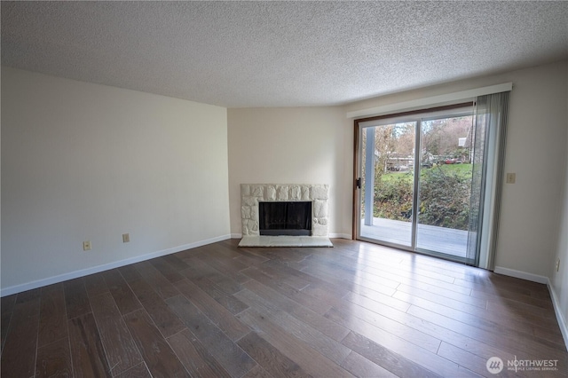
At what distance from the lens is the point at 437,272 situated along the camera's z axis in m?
2.73

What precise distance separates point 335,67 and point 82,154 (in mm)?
3089

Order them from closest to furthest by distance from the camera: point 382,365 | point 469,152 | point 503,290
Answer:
point 382,365
point 503,290
point 469,152

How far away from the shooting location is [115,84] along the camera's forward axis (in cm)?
280

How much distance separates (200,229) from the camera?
3.79 meters

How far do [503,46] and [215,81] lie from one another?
2.88m

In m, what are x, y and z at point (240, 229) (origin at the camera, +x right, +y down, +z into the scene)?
(-0.82, 0.75, 4.20)

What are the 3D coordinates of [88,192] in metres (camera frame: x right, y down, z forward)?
(-2.37, 0.05, 2.74)

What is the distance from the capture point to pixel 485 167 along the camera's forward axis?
2.69m

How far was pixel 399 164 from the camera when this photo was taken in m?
3.49

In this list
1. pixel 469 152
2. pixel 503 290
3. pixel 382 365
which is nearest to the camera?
pixel 382 365

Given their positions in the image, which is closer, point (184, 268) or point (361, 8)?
point (361, 8)

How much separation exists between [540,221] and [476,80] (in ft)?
5.67

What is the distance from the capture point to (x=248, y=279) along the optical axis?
2.62 metres

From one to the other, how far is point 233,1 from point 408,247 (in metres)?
3.64

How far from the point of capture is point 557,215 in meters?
2.31

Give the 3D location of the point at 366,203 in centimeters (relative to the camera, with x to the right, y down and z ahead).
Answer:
(143, 26, 394)

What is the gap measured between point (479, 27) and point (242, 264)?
3300mm

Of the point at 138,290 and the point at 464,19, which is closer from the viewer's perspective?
the point at 464,19

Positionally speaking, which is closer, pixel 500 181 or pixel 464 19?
pixel 464 19

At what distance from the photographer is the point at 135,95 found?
119 inches

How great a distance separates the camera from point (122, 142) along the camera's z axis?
296 cm

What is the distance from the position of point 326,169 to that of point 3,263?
415cm
